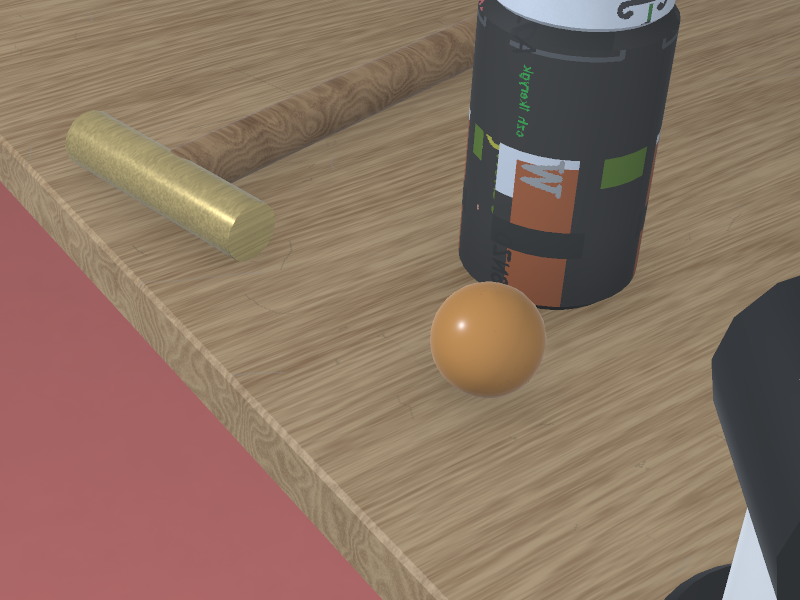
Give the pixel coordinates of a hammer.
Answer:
(258, 142)

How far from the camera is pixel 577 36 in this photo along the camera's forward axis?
0.476 metres

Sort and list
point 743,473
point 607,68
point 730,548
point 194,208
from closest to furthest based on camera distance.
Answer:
point 743,473 → point 730,548 → point 607,68 → point 194,208

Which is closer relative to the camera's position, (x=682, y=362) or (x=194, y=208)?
(x=682, y=362)

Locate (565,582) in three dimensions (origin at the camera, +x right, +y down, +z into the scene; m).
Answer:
(0.053, 0.090, 0.430)

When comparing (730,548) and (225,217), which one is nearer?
(730,548)

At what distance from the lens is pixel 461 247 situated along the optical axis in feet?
1.841

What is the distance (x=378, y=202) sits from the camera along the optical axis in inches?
24.02

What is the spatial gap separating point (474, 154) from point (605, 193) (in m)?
0.054

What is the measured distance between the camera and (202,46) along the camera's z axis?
731 millimetres

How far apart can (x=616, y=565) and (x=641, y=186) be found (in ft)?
0.520

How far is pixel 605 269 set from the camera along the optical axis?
536 mm

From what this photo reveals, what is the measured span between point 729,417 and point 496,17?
0.214 m

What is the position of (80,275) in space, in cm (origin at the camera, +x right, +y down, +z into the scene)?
(-49.9, -3.8, 210.2)

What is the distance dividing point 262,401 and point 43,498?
1.296 metres

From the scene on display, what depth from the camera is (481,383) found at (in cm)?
48.2

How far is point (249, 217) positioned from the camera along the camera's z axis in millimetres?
557

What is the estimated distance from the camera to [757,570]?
0.331 meters
